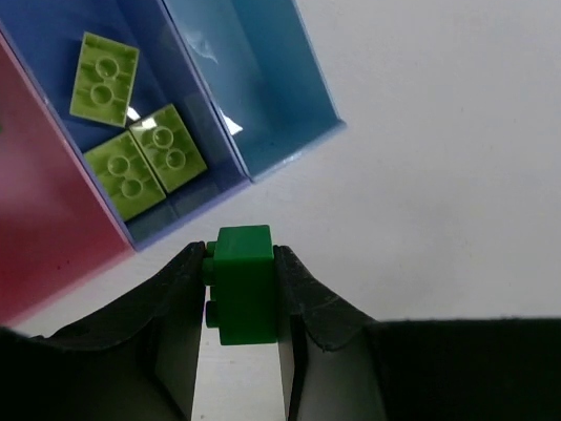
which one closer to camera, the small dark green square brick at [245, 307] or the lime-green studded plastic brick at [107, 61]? The small dark green square brick sits closer.
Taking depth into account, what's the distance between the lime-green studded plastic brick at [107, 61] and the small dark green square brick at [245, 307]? Around 18.3 centimetres, point to point.
